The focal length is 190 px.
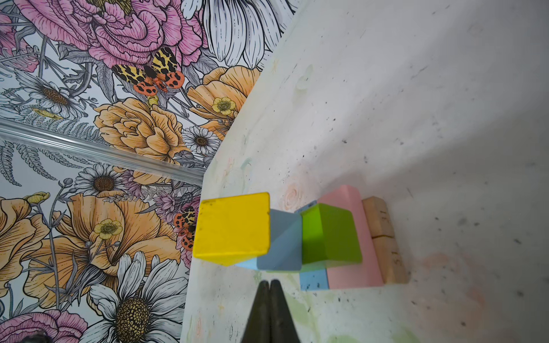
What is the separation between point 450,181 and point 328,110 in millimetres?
131

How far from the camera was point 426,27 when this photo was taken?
0.452 ft

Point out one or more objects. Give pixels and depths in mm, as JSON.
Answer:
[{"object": "pink brick", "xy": [371, 257], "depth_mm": 114}, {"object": "green brick", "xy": [330, 234], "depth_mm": 103}, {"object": "light blue cube", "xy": [285, 240], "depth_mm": 105}, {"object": "light blue brick", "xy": [313, 278], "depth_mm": 138}]

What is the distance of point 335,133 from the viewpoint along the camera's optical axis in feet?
0.631

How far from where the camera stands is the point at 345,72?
0.655 feet

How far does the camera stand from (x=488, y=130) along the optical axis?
3.89 inches

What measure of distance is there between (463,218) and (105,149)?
2.800ft

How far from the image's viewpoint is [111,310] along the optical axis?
514 mm

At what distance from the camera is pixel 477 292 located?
0.090m

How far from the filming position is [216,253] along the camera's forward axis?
0.289ft

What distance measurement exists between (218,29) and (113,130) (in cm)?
45.2

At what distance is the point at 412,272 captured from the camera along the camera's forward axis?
11.3 centimetres

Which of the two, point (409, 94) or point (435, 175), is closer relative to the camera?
point (435, 175)

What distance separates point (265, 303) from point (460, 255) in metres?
0.101

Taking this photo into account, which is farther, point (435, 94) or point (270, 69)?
point (270, 69)

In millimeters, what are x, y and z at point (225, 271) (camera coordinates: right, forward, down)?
(-80, 357, 156)

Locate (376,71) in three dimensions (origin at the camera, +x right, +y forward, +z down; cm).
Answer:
(9.3, 16.7, -9.0)

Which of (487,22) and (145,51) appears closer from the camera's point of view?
(487,22)
